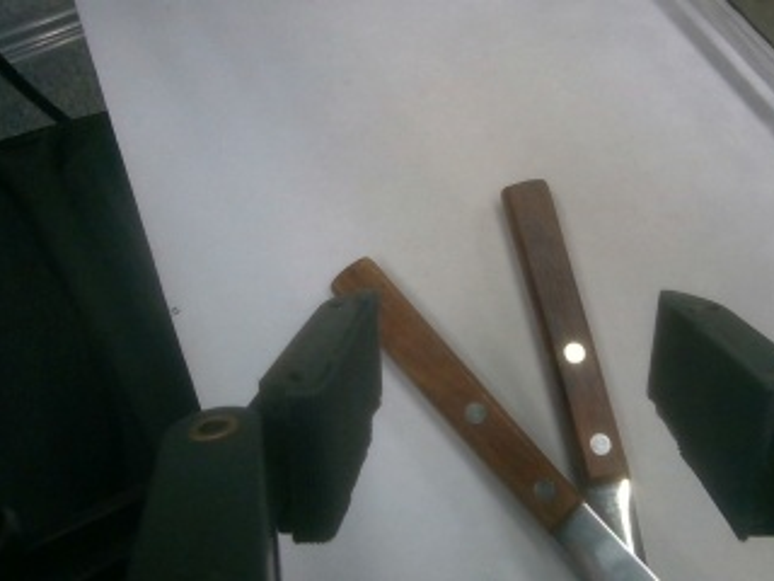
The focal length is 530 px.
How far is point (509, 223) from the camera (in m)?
0.183
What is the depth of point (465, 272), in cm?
17.6
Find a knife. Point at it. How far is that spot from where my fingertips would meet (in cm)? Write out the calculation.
Where the fingertips would meet: pixel (510, 322), depth ≈ 11.2 cm
Knife: pixel (489, 429), depth ≈ 14.7 cm
Ahead = object depth − fingertip depth = 14.7 − 11.2 = 3.5 cm
Right of the fingertips ≈ -0.3 cm
Down from the fingertips ≈ 3.2 cm
Total distance = √(ahead² + right² + down²) = √(3.5² + (-0.3)² + 3.2²) = 4.8 cm
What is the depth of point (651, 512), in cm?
14.9
